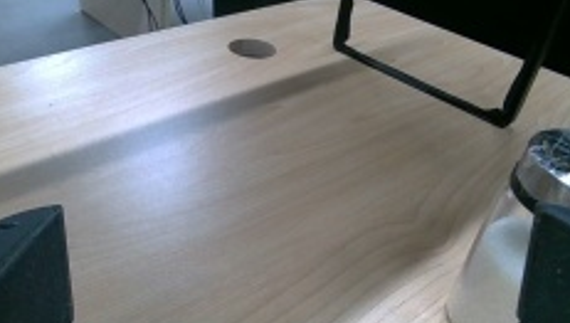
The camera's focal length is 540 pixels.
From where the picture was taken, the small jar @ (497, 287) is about 28 centimetres away.
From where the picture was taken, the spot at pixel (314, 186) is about 42 centimetres away.
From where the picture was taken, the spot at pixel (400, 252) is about 36 centimetres away.
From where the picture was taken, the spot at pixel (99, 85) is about 52 centimetres away.
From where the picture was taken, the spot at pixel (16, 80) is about 50 centimetres away.
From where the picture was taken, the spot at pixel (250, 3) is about 180 centimetres away.
